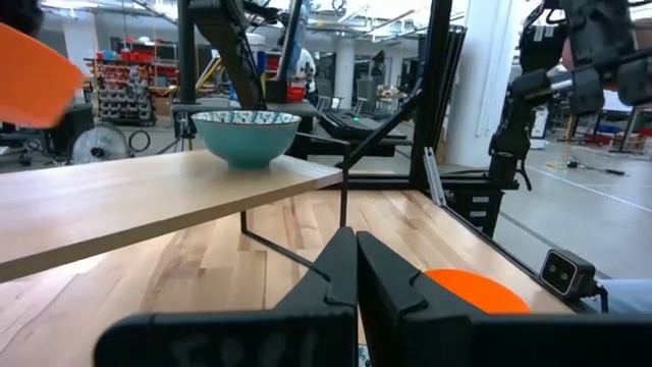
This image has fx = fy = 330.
Measured along the approach axis, the fingertips are short of the orange bowl @ (481, 291) by 19.6 cm.
To line the gripper up with the orange bowl @ (481, 291), it needs to move 15.2 cm right.
Seen from the wrist camera, the orange bowl @ (481, 291) sits off the gripper axis vertically, at 16.9 cm down.
